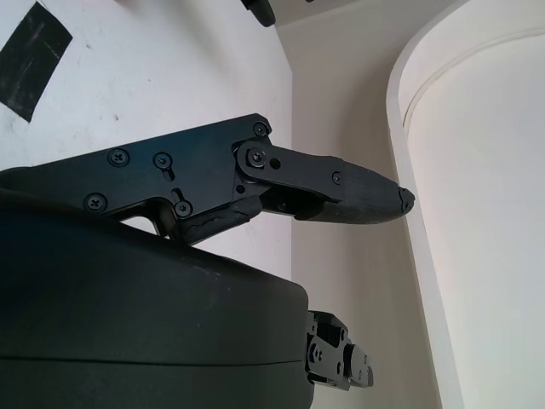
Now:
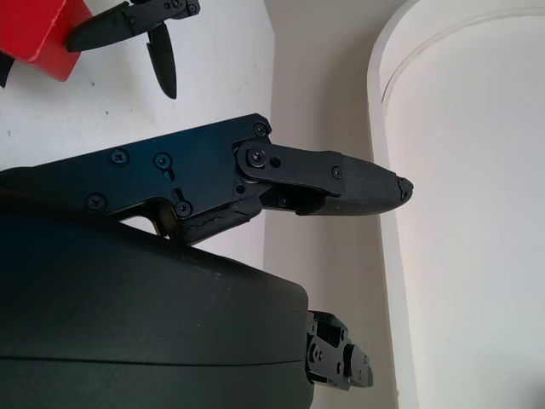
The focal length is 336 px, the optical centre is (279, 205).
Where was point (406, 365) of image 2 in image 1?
[454, 406]
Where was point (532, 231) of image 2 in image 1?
out of view
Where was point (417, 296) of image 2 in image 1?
[458, 328]
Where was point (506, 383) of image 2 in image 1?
out of view
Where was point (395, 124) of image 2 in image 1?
[418, 148]
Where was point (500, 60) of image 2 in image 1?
[523, 79]
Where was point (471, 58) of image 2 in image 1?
[491, 79]
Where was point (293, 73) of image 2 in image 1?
[311, 105]
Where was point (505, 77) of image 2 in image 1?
[530, 95]
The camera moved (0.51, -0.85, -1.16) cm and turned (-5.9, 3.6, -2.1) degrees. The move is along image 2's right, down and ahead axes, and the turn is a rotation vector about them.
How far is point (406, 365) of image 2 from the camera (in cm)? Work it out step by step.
In image 1: (454, 406)
Lens distortion: small
Corrected for the turn = (454, 406) rotated by (5.9, -3.6, 2.1) degrees = (413, 362)
Parallax in x = 413 - 406 = 7 px, too small to triangulate
Depth: about 45.7 cm
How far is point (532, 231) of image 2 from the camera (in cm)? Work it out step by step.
In image 1: out of view, so can't triangulate
Depth: about 55.6 cm
